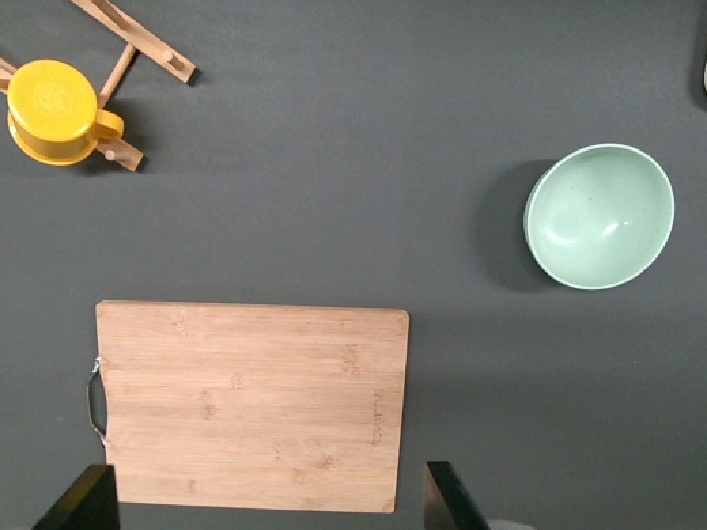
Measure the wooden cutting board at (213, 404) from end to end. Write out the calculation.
Actual size ≈ 32.5 cm
Edges: (106, 401), (401, 411)
Size in pixels = √((401 − 106)² + (411 − 401)²) = 295 px
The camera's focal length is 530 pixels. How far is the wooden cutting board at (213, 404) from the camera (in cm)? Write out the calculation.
Distance from the camera = focal length × actual size / size in pixels = 530 × 32.5 / 295 = 58.4 cm
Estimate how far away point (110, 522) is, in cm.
14.7
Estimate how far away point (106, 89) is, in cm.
50.7
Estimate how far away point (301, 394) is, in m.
0.573
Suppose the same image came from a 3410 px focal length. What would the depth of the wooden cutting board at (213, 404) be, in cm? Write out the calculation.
Distance from the camera = focal length × actual size / size in pixels = 3410 × 32.5 / 295 = 375.7 cm
